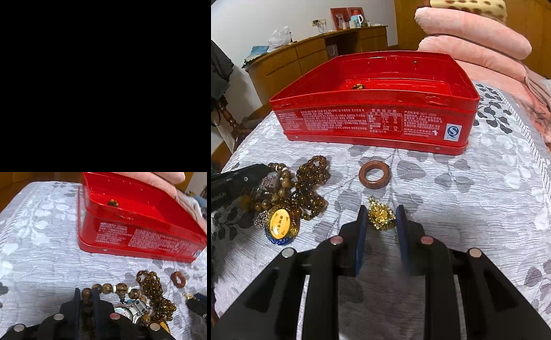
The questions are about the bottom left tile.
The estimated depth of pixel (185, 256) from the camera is 21cm.
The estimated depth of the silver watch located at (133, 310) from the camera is 11cm.
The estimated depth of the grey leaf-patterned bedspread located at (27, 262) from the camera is 13cm.
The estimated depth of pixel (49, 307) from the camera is 11cm.
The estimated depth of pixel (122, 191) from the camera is 33cm.
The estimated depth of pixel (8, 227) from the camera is 15cm.
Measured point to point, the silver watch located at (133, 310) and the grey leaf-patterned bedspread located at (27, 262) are 12cm apart.
